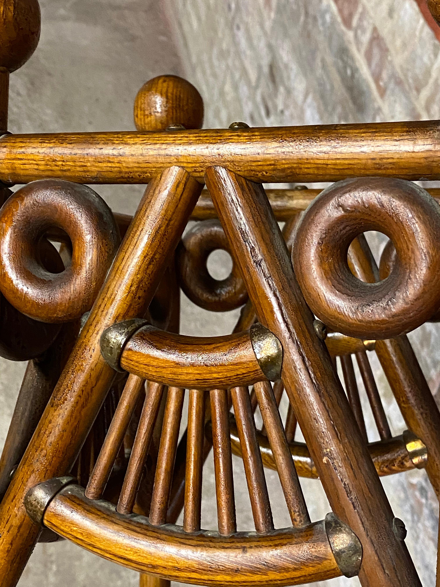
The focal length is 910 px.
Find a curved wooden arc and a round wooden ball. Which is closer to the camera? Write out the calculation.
Curved wooden arc: at (305, 465), depth: about 64.0 cm
Round wooden ball: at (168, 104), depth: about 55.0 cm
Comparison: 55.0 < 64.0
Closer to the camera: round wooden ball
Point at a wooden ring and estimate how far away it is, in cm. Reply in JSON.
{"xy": [200, 273], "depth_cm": 66.7}
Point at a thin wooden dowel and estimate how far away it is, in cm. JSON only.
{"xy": [251, 460], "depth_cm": 48.3}
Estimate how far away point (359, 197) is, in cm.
43.9
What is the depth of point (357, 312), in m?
0.443
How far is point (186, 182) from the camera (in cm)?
49.0
